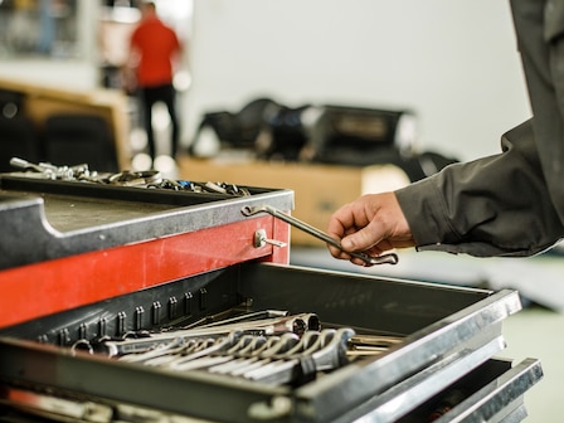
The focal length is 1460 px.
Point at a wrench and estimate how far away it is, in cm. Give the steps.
Position in the image: (319, 234)
Edge pixels: (246, 205), (395, 263)
Size in the image = √((395 - 246)² + (263 - 205)²) = 160 px
Physical size ≈ 18.0 cm
Distance from the camera = focal length × physical size / size in the image = 1460 × 18.0 / 160 = 164.2 cm
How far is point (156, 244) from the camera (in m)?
1.503
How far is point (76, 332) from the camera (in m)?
1.443
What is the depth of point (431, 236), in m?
1.621
